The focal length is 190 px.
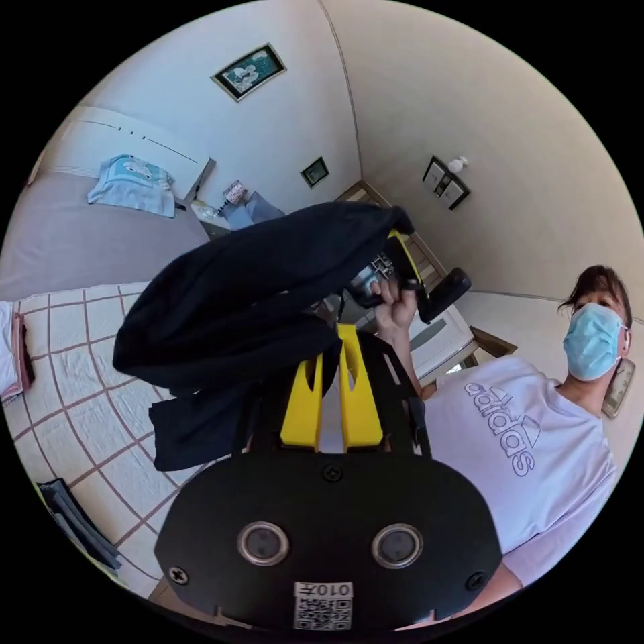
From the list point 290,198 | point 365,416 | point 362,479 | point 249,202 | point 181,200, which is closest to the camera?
point 362,479

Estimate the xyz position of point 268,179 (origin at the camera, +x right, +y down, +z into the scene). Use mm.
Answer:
(-857, -2286, 2290)

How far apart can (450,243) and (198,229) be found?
4030 millimetres

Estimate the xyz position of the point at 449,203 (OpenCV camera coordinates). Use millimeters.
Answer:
(1836, -1823, 2023)

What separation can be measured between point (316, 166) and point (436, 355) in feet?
12.648

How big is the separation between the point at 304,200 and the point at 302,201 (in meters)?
0.067

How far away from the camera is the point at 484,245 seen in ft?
6.831

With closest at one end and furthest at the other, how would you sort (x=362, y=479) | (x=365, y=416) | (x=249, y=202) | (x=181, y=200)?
(x=362, y=479), (x=365, y=416), (x=181, y=200), (x=249, y=202)

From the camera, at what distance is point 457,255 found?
3.006 metres

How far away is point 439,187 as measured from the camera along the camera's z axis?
193.7 centimetres

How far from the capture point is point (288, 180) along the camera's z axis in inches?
101.73

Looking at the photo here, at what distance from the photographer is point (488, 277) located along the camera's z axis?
97.99 inches

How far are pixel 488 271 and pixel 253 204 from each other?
12.890 ft

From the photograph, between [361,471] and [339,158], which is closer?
[361,471]

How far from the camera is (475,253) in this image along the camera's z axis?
244.1cm

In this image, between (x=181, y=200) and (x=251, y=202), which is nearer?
(x=181, y=200)

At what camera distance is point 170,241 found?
3.394 feet

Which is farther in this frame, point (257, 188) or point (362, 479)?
point (257, 188)

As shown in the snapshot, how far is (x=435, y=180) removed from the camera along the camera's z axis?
1.872m

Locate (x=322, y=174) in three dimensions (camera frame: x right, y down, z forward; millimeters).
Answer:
(-40, -2960, 2927)

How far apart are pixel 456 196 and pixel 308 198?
282.8cm

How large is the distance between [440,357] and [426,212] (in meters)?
2.698

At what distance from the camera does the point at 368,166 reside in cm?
303.5
